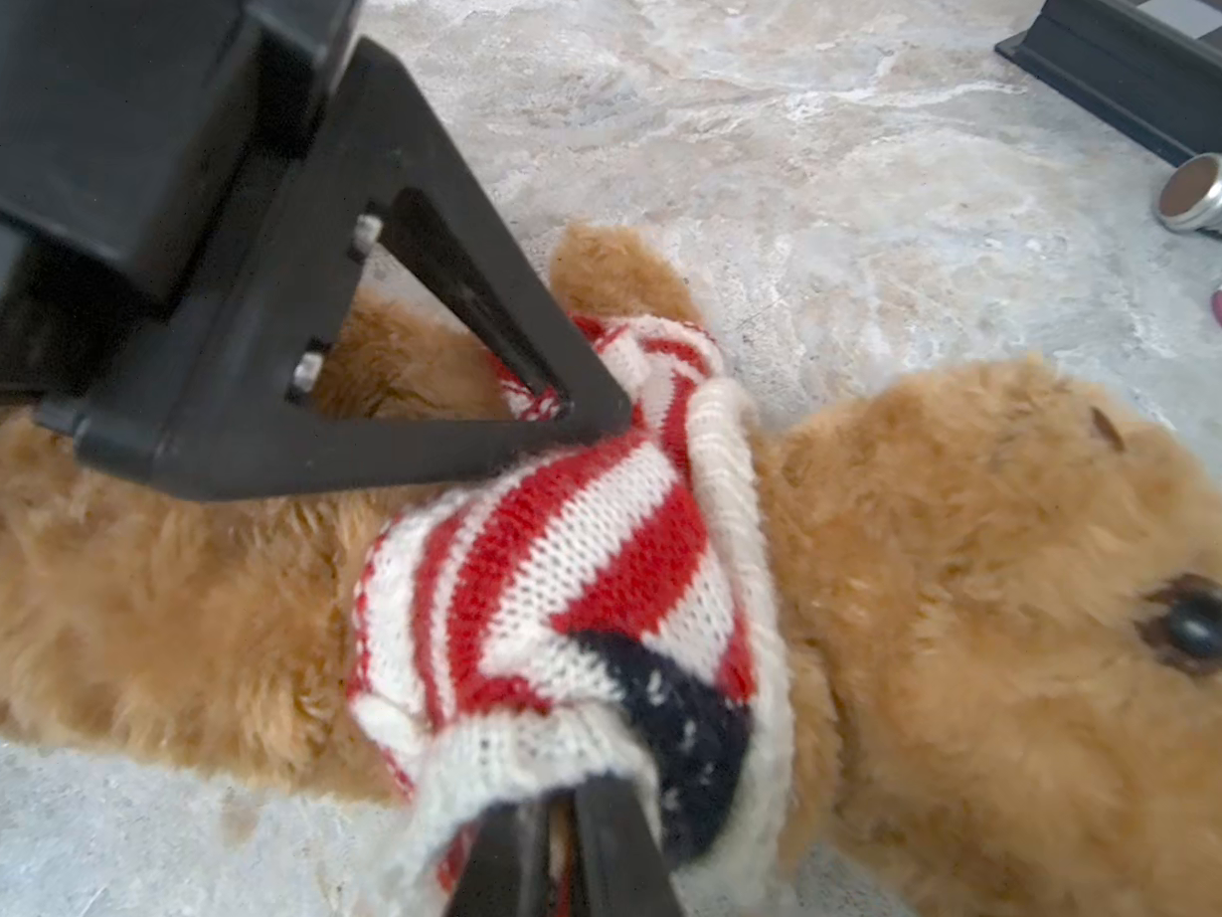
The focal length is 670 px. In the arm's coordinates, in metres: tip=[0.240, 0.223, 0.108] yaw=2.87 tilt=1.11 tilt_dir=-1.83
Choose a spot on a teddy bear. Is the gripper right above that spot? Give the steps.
Teddy bear: at (1022, 556)
Going straight down, the gripper lands at: (539, 756)
Offset right in the image: about 0.097 m
Offset up in the image: about 0.036 m
Image right, in the arm's axes = (cos(yaw), sin(yaw)) = (cos(2.87), sin(2.87)) = (-0.963, 0.268)
Image up, in the arm's axes = (-sin(yaw), cos(yaw)) = (-0.268, -0.963)
Move = offset right * image right + offset up * image up = 0.097 * (-0.963, 0.268) + 0.036 * (-0.268, -0.963) = (-0.103, -0.009) m
New position = tip + move = (0.240, 0.223) + (-0.103, -0.009) = (0.137, 0.214) m
Length of the move = sqrt((-0.103)^2 + (-0.009)^2) = 0.103 m
Lined up (within 0.02 m)? 0.103 >= 0.02, so no
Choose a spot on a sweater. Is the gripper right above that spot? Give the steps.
Sweater: at (558, 546)
Going straight down, the gripper lands at: (539, 756)
Offset right in the image: about 0.003 m
Offset up in the image: about 0.026 m
Image right, in the arm's axes = (cos(yaw), sin(yaw)) = (cos(2.87), sin(2.87)) = (-0.963, 0.268)
Image up, in the arm's axes = (-sin(yaw), cos(yaw)) = (-0.268, -0.963)
Move = offset right * image right + offset up * image up = 0.003 * (-0.963, 0.268) + 0.026 * (-0.268, -0.963) = (-0.010, -0.024) m
New position = tip + move = (0.240, 0.223) + (-0.010, -0.024) = (0.230, 0.199) m
Length of the move = sqrt((-0.010)^2 + (-0.024)^2) = 0.026 m
Lined up (within 0.02 m)? 0.026 >= 0.02, so no
